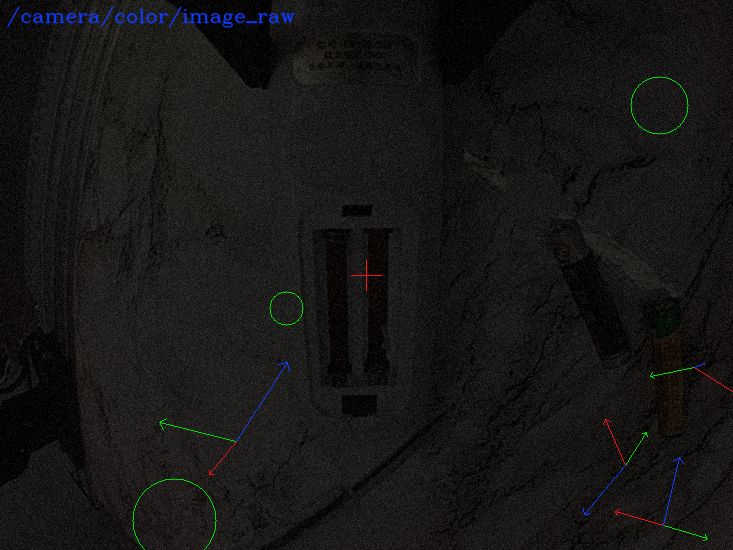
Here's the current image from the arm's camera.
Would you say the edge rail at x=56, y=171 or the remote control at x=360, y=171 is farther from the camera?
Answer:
The edge rail.
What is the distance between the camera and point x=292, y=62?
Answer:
79 millimeters.
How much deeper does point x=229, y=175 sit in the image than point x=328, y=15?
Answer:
70 millimeters.
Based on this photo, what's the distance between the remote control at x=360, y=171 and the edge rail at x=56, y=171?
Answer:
266 millimeters.
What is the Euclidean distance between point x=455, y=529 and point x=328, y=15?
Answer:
182 millimeters.
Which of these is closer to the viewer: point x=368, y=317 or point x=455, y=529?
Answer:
Point x=368, y=317.
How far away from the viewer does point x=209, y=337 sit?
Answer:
169 millimeters.
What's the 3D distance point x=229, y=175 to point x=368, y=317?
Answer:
83 millimeters.
